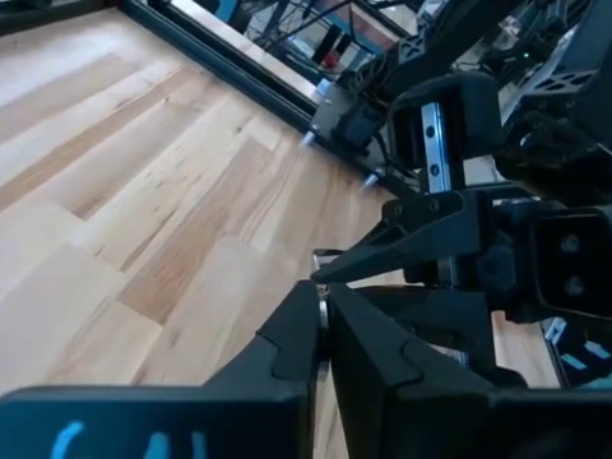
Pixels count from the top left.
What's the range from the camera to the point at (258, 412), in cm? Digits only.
3.4
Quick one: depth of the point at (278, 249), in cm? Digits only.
40.8
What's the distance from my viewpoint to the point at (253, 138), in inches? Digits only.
20.5
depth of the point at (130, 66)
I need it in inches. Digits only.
18.7
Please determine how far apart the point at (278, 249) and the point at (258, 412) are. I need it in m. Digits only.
0.375
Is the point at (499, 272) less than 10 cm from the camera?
No
